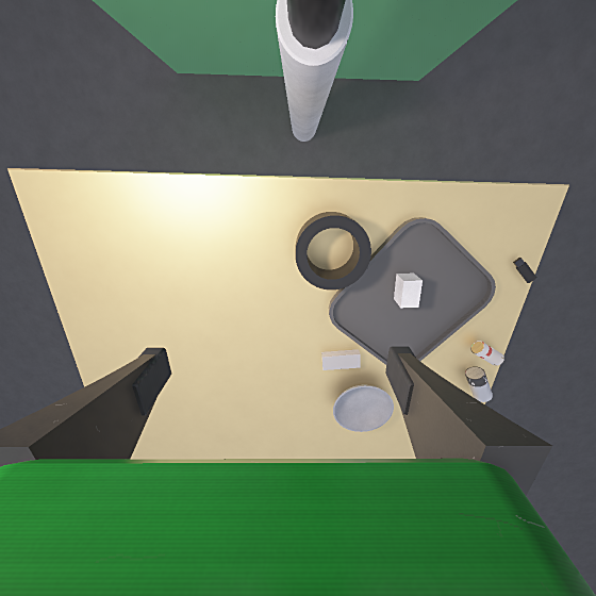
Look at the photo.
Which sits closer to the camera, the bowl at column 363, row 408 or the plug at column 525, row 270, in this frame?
plug
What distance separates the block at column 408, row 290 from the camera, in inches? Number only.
17.0
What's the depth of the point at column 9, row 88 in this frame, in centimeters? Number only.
98.5
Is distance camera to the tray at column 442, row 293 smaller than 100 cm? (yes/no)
Yes.
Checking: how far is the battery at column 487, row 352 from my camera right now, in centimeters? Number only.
49.2
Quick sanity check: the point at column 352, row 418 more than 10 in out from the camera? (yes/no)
Yes.
